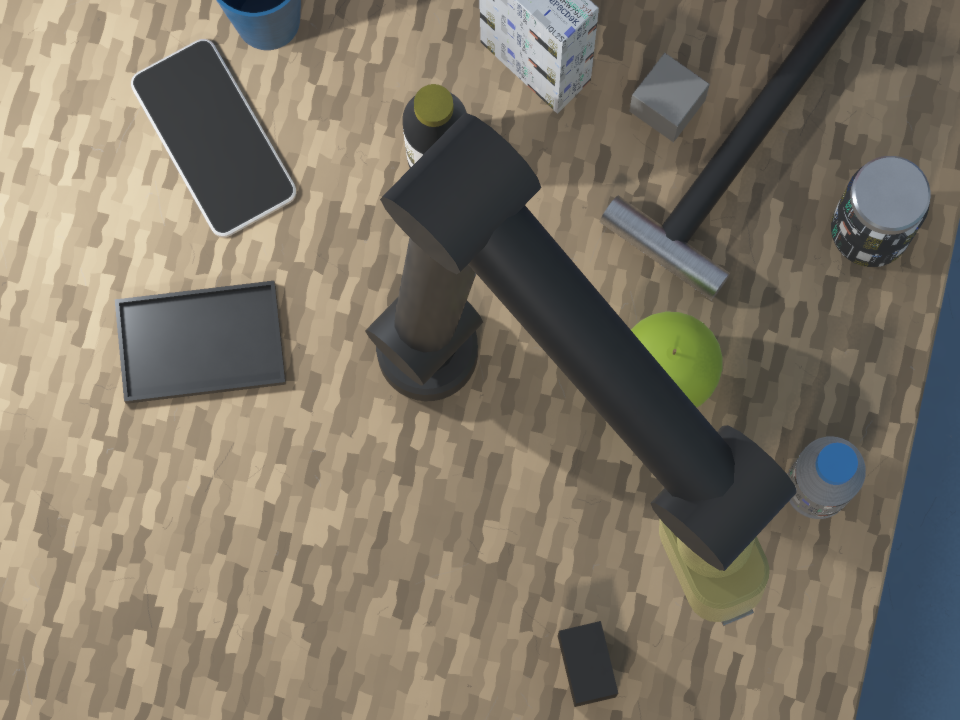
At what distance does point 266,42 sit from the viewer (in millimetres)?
1974

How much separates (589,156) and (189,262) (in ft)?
1.10

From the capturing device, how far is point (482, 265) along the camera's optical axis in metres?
1.36

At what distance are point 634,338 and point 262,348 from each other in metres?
0.58

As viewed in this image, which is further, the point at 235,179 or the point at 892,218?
the point at 235,179

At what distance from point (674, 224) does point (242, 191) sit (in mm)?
351

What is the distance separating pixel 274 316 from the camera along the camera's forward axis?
194.5 centimetres

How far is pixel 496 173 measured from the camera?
4.377ft

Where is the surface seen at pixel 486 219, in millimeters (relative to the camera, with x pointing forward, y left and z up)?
(1339, -4, 78)

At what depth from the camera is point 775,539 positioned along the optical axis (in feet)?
6.28

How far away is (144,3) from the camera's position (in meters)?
2.01

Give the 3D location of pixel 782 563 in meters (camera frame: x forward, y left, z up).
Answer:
(1.911, -0.238, -0.160)

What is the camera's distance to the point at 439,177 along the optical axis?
1.33 metres

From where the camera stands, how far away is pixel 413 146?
74.37 inches

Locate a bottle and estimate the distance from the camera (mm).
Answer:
[826,477], 1806 mm

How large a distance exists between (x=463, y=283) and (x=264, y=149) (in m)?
0.48

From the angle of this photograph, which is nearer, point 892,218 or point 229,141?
point 892,218

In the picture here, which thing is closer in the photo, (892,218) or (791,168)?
(892,218)

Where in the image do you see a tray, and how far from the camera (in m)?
[200,342], 1.948 m
